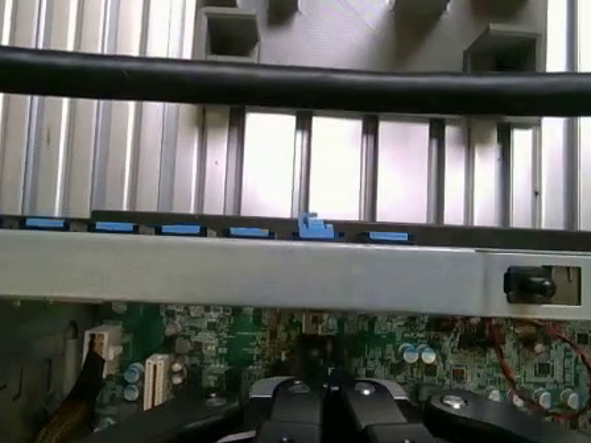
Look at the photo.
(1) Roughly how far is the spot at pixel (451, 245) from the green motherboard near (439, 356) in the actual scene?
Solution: 6.0 cm
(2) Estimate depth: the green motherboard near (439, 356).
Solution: 27.9 cm
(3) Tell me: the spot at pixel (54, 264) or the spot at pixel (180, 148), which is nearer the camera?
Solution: the spot at pixel (54, 264)
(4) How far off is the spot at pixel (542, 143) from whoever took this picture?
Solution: 31.2 cm
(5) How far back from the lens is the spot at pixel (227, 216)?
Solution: 28.8 cm
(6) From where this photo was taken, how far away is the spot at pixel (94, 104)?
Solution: 30.2 cm
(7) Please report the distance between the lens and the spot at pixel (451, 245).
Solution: 28.6 cm
